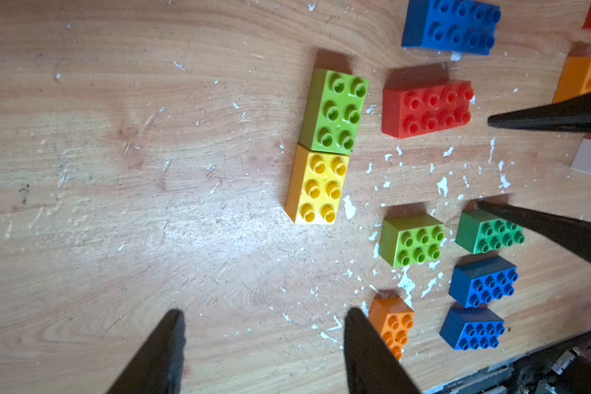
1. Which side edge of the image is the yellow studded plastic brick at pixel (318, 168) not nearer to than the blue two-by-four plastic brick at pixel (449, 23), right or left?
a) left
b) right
b
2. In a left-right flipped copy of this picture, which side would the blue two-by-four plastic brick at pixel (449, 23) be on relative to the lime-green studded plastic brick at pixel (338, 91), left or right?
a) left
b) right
a
